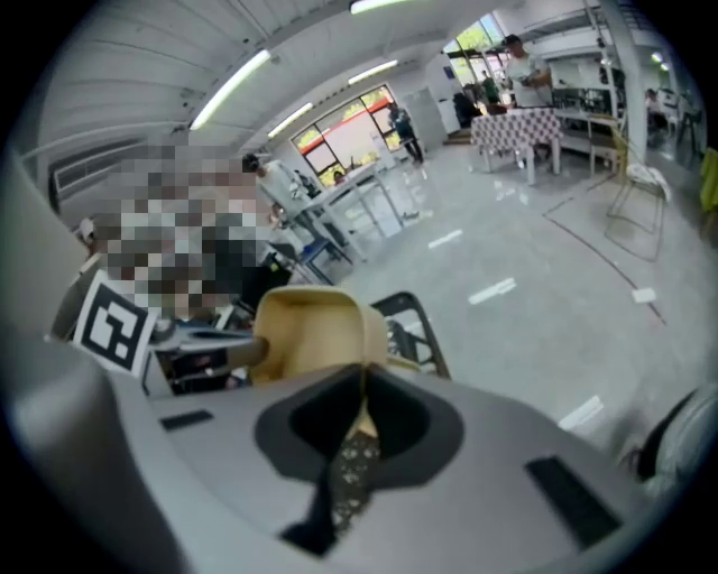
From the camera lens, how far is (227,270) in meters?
1.436

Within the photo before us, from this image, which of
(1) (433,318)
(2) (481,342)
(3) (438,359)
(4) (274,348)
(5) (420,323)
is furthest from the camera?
(1) (433,318)

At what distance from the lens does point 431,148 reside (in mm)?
4123

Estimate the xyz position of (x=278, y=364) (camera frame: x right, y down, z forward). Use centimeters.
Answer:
(-11.1, 10.8, 18.9)

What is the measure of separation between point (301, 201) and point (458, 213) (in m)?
1.678

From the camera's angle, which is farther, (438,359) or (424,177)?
(424,177)

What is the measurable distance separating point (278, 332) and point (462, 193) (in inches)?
88.99

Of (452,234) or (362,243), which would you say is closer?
(452,234)

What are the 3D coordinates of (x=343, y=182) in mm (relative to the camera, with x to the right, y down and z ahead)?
(-203, -949, 1473)

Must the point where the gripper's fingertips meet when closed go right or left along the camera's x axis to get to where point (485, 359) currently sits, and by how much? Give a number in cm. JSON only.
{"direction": "right", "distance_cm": 58.8}

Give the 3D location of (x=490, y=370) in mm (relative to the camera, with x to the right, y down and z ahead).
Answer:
(588, 421, 622)

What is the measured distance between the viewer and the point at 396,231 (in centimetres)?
187.2

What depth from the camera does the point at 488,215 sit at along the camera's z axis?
1257 mm

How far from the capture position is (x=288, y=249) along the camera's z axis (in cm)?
139.5

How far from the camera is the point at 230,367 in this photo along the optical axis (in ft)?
0.434

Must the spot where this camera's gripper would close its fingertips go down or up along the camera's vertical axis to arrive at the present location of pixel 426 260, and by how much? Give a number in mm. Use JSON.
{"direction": "up", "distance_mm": 217}

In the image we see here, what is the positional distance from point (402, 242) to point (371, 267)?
0.401 meters

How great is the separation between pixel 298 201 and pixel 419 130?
4671mm

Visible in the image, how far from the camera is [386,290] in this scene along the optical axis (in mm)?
1331

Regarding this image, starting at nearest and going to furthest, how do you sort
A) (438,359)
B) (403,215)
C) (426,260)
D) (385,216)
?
(438,359)
(426,260)
(403,215)
(385,216)

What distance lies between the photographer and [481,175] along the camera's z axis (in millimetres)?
1764

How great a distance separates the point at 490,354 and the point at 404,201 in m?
2.288

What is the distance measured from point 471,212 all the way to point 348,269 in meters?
1.406

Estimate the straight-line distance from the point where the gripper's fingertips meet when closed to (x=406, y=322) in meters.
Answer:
0.260

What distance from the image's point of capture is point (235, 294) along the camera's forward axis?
144.5 cm

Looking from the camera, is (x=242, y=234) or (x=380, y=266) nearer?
(x=380, y=266)

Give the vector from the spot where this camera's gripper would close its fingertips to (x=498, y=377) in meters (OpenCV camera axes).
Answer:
(0.616, 0.388, 0.476)
